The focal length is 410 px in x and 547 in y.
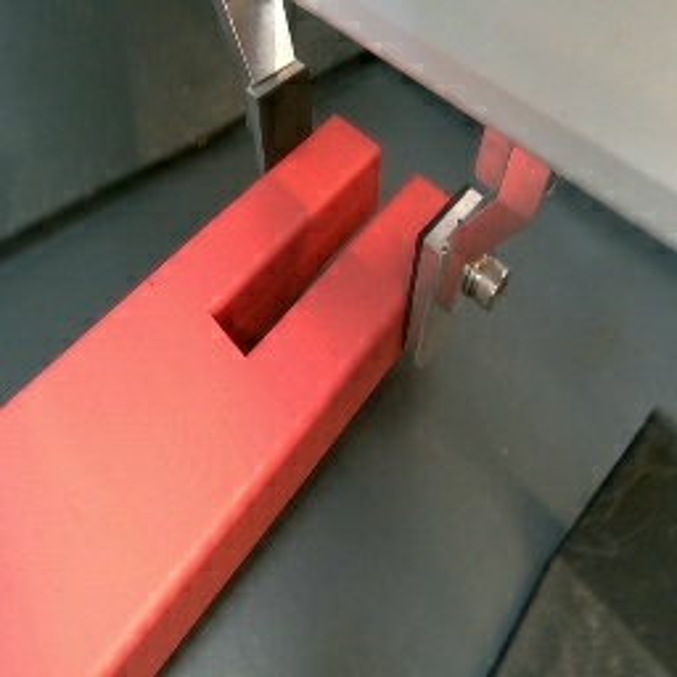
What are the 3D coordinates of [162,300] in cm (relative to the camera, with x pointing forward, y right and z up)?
(12.2, -5.0, 0.9)

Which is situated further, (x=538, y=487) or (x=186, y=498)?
(x=538, y=487)

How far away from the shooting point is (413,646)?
0.112 m

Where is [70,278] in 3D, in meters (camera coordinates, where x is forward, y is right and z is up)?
(0.173, -0.110, 0.019)

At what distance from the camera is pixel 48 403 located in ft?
0.349

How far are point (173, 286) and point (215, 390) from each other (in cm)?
3.1

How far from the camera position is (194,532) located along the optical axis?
0.312 ft

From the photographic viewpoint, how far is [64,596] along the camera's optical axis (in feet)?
0.289

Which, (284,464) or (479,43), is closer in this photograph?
(479,43)

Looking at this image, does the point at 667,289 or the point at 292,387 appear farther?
the point at 667,289

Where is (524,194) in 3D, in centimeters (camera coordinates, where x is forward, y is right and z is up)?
(9.3, 4.4, 2.5)

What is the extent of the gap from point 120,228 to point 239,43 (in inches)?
3.74

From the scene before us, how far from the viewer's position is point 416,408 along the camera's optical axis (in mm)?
148

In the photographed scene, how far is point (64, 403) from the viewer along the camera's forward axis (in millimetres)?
106

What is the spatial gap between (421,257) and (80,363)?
9.5 cm

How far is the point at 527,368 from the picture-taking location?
0.520ft

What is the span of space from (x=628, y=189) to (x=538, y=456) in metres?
0.097

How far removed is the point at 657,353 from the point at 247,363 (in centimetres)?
16.3

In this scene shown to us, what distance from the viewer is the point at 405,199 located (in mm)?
142

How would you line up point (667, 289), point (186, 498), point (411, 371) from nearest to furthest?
point (186, 498)
point (411, 371)
point (667, 289)

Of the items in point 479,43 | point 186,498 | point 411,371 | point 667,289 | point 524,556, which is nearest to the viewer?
point 479,43

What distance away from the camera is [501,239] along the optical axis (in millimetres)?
102

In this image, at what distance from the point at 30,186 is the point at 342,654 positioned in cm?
18.5
